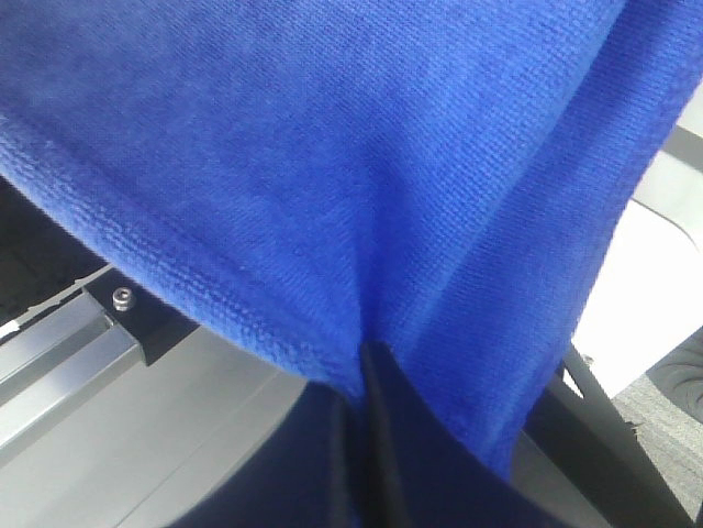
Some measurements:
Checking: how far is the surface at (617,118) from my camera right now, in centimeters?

Roughly 13.8 cm.

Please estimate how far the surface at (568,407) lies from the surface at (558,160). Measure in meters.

Roughly 0.166 m.

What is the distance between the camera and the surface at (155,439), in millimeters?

Around 324 mm.

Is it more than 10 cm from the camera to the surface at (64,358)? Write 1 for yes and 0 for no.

1

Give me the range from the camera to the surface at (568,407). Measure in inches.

Close to 10.4 in.

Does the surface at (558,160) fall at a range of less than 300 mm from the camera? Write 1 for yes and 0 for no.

1

